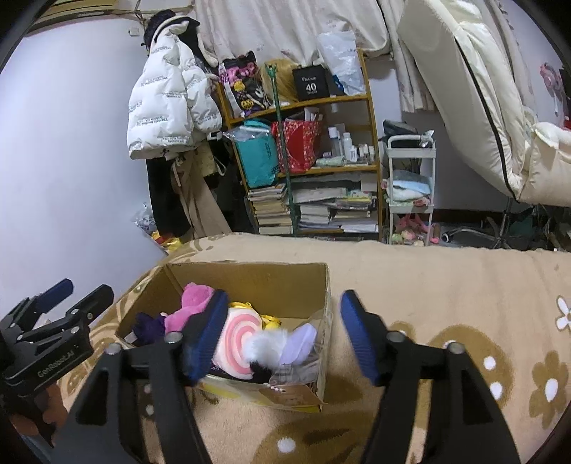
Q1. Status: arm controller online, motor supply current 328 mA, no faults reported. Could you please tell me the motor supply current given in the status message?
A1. The reported motor supply current is 328 mA.

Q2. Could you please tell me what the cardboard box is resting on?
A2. The cardboard box is resting on a beige surface with a brown and white pattern.

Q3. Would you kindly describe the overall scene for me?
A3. A cardboard box holding several soft, colourful items sits on a beige patterned surface, with dark gripper parts visible in the foreground. Behind it is a cluttered room with shelves of bags and folded or stacked items. A puffy white jacket hangs on the left, and a large cream-coloured padded item is at the upper right.

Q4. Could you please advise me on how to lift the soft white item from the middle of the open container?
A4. Grip it gently from above and lift it slowly straight up, keeping clear of the container's sides and the neighbouring items.

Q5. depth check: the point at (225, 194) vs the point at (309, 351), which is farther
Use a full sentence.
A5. Of the two, the point at (225, 194) and the point at (309, 351), the farther is the point at (225, 194).

